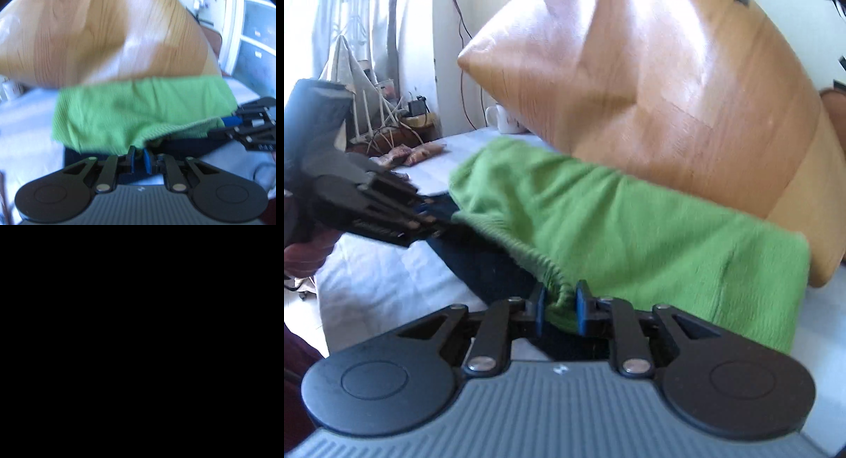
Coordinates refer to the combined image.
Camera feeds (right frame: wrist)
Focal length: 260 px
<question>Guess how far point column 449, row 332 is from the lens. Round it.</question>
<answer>Approx. 7 centimetres</answer>
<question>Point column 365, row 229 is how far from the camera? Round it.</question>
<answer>Approx. 17 centimetres</answer>
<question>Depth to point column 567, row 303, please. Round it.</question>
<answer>Approx. 14 centimetres</answer>
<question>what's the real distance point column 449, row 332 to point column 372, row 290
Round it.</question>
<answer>Approx. 24 centimetres</answer>
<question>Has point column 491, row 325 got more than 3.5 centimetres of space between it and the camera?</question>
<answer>Yep</answer>
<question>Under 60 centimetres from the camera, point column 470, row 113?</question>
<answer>Nope</answer>
